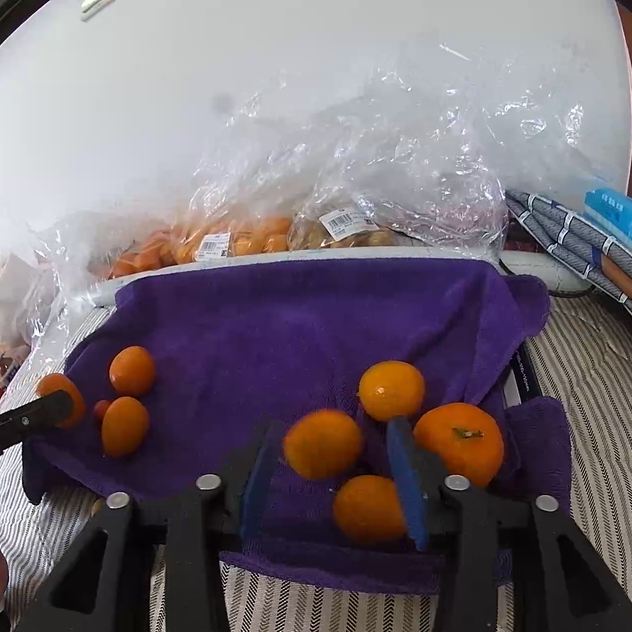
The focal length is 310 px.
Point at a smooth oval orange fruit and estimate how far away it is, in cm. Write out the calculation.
Location: (392, 386)
Endpoints: (359, 397), (423, 382)
Apparent size = √((423 − 359)² + (397 − 382)²) = 66 px
Real size ≈ 3.4 cm
Distance from the camera = focal length × real size / apparent size = 310 × 3.4 / 66 = 16.0 cm
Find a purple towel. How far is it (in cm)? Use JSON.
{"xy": [280, 340], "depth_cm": 22.6}
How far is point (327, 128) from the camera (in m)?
0.297
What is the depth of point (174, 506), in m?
0.068
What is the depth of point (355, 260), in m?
0.239
